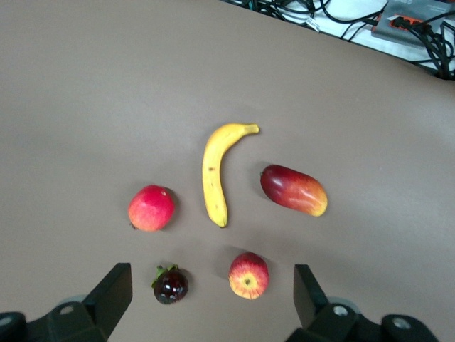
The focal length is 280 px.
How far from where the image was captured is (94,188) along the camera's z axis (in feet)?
1.738

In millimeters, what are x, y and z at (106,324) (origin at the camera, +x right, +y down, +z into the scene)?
(-55, 67, 122)

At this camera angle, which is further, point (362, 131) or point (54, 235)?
point (54, 235)

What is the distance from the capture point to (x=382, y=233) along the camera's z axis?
489 mm

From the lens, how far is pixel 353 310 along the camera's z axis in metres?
0.107

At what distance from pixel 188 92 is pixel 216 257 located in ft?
1.018

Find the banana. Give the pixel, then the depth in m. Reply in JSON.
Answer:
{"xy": [215, 171], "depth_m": 0.476}

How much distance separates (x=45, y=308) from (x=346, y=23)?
0.785 m

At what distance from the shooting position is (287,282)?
1.661 ft

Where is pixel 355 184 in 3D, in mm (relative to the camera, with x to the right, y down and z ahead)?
(224, 18, 490)

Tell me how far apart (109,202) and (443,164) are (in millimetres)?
612

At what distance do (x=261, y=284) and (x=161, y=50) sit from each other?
1.485 ft

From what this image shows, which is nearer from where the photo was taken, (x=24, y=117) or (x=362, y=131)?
(x=362, y=131)

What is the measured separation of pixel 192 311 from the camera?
1.713 feet

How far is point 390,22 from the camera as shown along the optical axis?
449mm

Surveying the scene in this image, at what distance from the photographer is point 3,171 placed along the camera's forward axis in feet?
1.778

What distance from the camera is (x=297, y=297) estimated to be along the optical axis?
143mm

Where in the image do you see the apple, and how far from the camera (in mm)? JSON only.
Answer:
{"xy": [248, 274], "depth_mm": 448}
